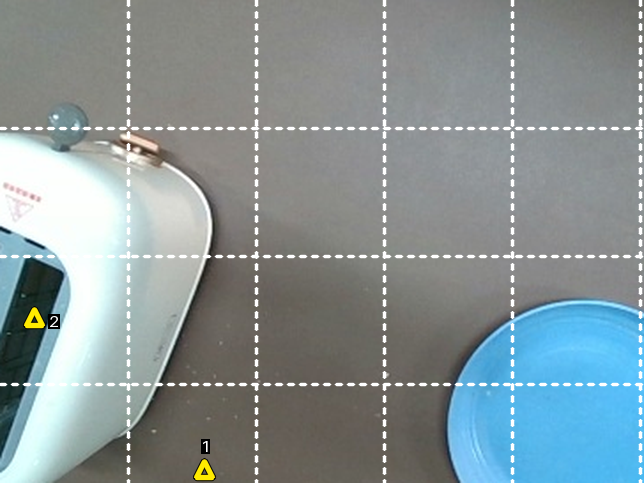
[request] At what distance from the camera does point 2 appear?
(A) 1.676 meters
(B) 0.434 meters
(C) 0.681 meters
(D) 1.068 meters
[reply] (B) 0.434 meters
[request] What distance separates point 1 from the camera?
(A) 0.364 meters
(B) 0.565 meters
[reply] (B) 0.565 meters
